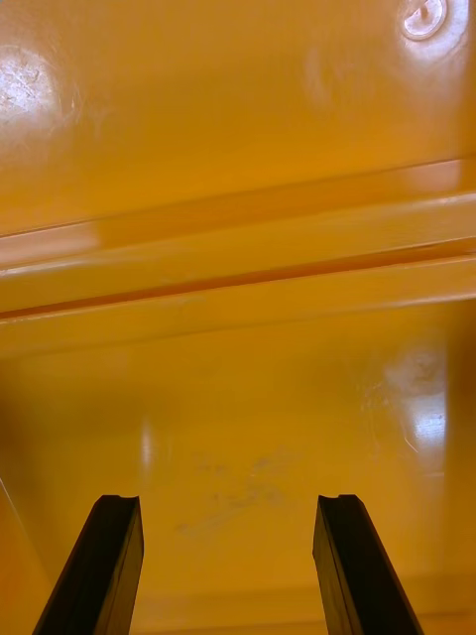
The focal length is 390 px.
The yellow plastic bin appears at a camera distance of 12.4 cm.
